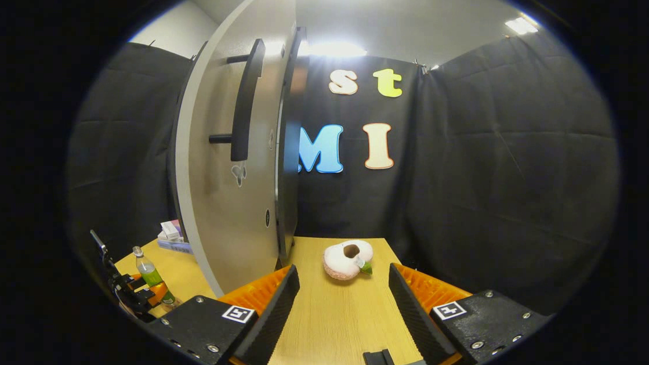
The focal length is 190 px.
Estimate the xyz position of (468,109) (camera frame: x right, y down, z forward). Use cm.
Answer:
(67.0, -40.2, 61.2)

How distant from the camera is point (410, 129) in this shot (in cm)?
96.6

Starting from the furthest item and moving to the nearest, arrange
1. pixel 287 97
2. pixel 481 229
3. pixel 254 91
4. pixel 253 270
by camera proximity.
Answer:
pixel 481 229 > pixel 287 97 > pixel 253 270 > pixel 254 91

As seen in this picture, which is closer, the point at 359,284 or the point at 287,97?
the point at 287,97

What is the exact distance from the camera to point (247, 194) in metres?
0.247

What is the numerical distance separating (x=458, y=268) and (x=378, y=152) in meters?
0.794

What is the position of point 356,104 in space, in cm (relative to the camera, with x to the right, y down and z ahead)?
(17.9, -52.3, 98.3)

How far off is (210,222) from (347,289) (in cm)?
53.1

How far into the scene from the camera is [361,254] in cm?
59.6

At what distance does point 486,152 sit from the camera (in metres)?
0.528

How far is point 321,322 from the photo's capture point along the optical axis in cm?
35.7

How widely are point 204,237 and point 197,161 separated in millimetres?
71

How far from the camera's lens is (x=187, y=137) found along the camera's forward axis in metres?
0.103

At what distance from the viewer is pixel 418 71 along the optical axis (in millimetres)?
987

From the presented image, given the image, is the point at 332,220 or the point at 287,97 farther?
the point at 332,220

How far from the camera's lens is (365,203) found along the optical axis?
3.234 ft

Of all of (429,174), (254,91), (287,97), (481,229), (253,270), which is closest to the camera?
(254,91)

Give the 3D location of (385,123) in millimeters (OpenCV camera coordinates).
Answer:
(349, -386, 973)

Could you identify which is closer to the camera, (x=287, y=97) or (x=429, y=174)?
(x=287, y=97)

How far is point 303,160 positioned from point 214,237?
851 millimetres

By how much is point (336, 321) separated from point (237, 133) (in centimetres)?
52.5

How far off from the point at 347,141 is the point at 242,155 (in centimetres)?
88.6

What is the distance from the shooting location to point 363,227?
1001 millimetres
